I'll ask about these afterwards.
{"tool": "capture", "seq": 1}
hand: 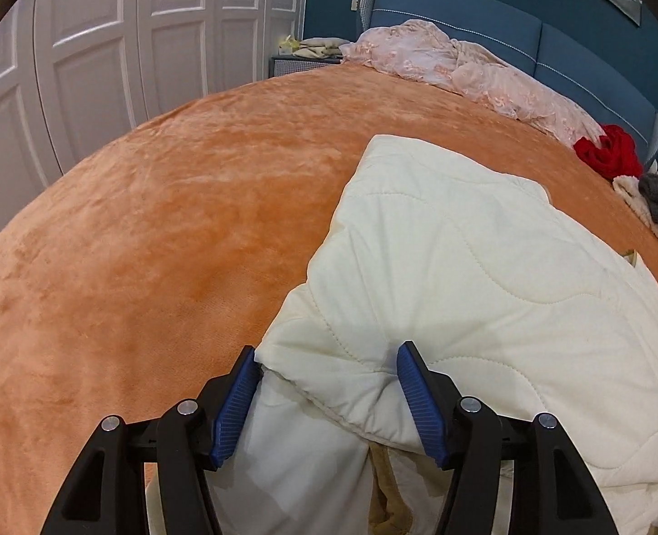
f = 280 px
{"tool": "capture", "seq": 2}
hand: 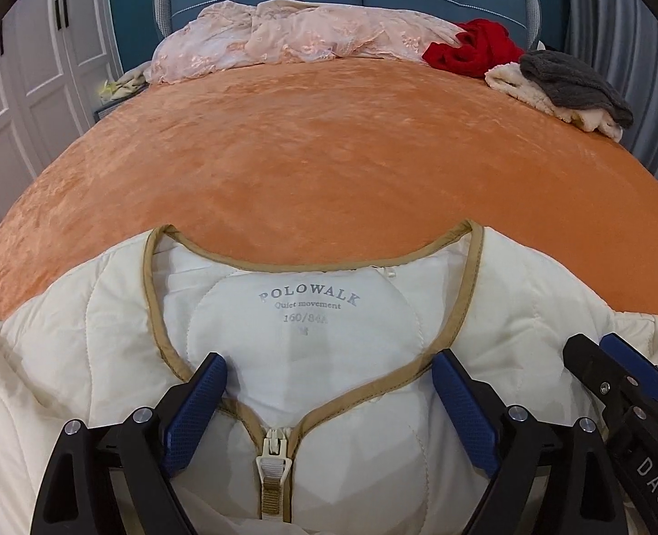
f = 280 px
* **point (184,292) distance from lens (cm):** 12.9
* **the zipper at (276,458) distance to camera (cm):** 7.8
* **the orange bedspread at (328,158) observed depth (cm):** 22.2
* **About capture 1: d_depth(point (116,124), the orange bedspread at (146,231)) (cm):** 52.3
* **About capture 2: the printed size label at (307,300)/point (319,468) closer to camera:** point (319,468)
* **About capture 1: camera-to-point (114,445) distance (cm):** 4.6
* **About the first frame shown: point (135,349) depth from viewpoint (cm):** 11.1
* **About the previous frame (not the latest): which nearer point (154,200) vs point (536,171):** point (154,200)
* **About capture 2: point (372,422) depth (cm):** 8.8
